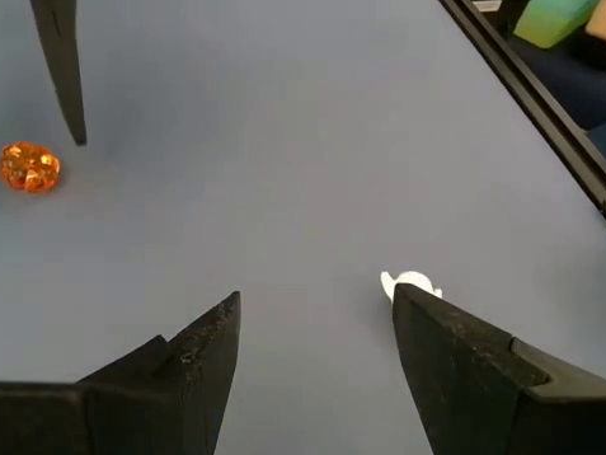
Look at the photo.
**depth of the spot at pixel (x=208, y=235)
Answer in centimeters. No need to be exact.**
17 centimeters.

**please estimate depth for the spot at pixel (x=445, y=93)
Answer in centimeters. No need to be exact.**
24 centimeters.

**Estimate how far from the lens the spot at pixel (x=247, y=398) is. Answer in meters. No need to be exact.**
0.13 meters.

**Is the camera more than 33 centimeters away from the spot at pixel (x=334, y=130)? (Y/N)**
N.

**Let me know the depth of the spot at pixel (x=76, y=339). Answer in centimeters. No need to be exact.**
14 centimeters.

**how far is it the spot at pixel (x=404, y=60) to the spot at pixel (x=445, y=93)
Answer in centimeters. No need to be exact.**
3 centimeters.

